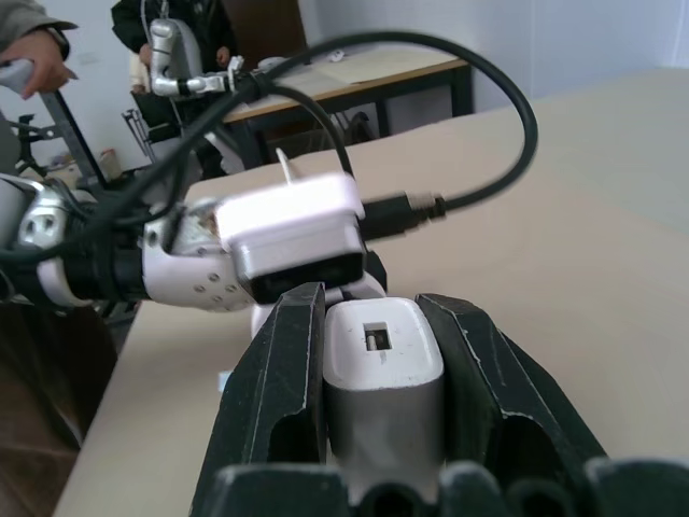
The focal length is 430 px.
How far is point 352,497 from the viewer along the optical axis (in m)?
0.079

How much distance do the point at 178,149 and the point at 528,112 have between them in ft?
0.452

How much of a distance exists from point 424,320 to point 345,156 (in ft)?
0.482

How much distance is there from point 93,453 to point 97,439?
0.011 metres

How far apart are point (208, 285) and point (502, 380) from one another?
19.9 cm

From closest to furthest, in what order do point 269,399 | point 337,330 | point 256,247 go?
1. point 269,399
2. point 337,330
3. point 256,247

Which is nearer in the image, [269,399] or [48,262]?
[269,399]

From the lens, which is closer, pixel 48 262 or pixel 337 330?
pixel 337 330

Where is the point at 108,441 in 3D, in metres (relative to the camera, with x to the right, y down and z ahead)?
(-0.145, 0.117, 0.267)

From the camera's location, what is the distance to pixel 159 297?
0.807 ft

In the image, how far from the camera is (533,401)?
0.061m

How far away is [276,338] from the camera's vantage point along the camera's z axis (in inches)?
2.78

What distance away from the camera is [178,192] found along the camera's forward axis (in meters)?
0.208

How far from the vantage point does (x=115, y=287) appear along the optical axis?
0.795ft

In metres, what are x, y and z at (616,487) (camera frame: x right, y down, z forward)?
(0.032, 0.026, 0.048)

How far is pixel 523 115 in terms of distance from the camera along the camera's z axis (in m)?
0.173

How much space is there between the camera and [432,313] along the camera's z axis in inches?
3.43
